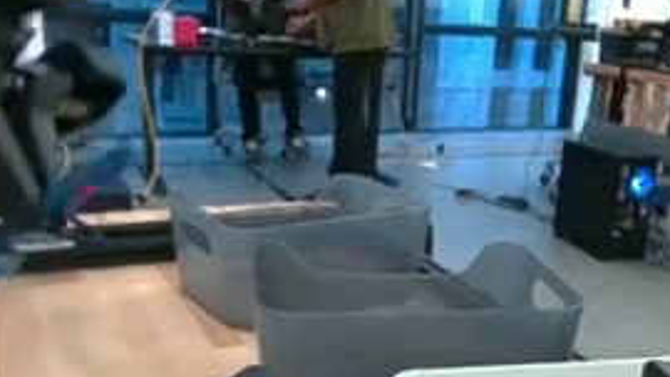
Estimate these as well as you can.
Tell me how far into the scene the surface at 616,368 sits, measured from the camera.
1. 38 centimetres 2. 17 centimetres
1. 38 centimetres
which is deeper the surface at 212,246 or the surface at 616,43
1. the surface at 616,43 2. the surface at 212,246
1. the surface at 616,43
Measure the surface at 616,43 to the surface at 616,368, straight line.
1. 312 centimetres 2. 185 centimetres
1. 312 centimetres
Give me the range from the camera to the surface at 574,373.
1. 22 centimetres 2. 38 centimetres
2. 38 centimetres
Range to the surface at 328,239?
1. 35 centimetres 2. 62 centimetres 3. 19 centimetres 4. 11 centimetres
2. 62 centimetres
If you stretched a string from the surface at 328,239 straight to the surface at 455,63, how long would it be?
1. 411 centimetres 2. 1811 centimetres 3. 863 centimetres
1. 411 centimetres
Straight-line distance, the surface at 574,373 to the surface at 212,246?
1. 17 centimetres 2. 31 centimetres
2. 31 centimetres
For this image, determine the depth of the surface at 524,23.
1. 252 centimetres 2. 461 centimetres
2. 461 centimetres
